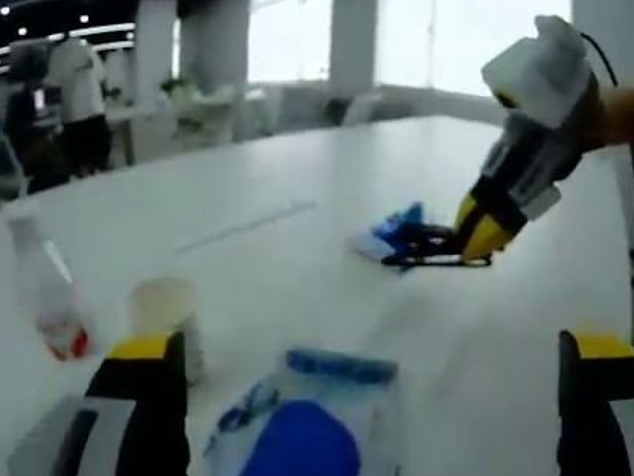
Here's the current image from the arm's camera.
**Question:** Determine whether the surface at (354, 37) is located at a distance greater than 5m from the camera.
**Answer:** No

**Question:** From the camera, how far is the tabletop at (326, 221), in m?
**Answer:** 0.55m or so.

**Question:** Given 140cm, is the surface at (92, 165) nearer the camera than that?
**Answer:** No

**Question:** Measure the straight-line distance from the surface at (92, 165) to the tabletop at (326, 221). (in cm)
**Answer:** About 244cm, straight-line.

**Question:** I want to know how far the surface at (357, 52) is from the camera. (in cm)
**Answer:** It's about 269cm away.

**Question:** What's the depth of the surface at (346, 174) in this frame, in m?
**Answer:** 0.77m or so.

